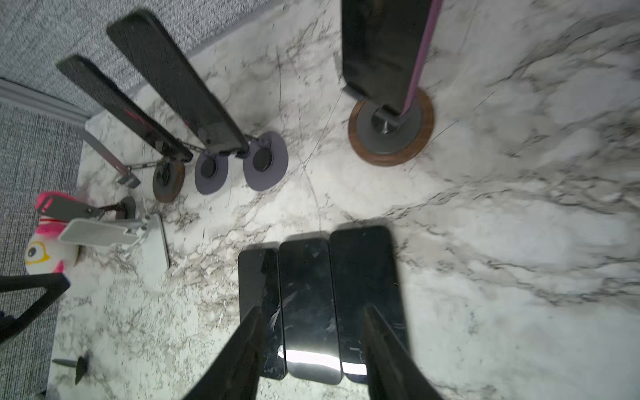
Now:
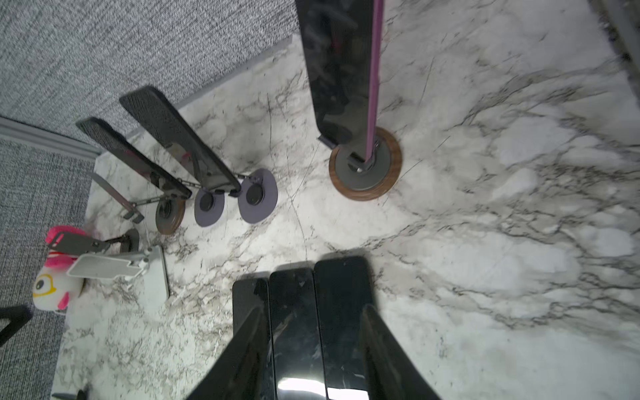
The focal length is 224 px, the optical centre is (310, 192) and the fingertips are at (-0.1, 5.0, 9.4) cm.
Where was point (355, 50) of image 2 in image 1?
out of view
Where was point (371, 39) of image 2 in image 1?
out of view
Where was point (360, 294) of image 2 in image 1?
[380, 267]
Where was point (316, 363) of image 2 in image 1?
[330, 337]
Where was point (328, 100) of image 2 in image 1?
[362, 39]
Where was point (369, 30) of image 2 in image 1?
out of view
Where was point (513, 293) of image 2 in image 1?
[560, 268]
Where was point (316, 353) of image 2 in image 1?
[331, 326]
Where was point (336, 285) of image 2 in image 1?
[354, 257]
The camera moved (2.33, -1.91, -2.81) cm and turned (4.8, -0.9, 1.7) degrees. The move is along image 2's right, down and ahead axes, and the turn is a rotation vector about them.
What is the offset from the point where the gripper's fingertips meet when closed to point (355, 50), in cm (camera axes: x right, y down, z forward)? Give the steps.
Match in image 1: out of view, so can't triangulate
Depth by eye ≈ 13.9 cm
Right of the camera ≈ 2.8 cm
Down from the camera ≈ -8.2 cm
From the fingertips = (right, down, depth) - fingertips = (2.8, -8.2, 13.9) - (-0.1, 5.0, 9.4) = (2.9, -13.2, 4.5) cm
If I closed now, would that point be between the fingertips? no
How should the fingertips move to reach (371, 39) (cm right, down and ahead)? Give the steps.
Match in image 1: out of view, so can't triangulate
Depth by eye ≈ 12.7 cm
Right of the camera ≈ 3.5 cm
Down from the camera ≈ -8.1 cm
From the fingertips = (right, down, depth) - fingertips = (3.5, -8.1, 12.7) - (-0.1, 5.0, 9.4) = (3.6, -13.1, 3.3) cm
If I closed now, would that point be between the fingertips? no
